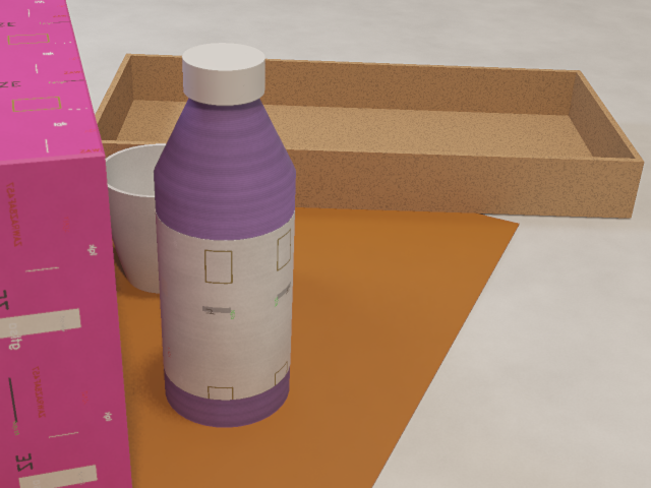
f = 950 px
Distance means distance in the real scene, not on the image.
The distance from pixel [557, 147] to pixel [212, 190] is 37.1 cm.
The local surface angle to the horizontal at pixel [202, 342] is 90°.
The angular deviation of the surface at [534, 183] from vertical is 0°.
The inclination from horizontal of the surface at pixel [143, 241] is 81°.
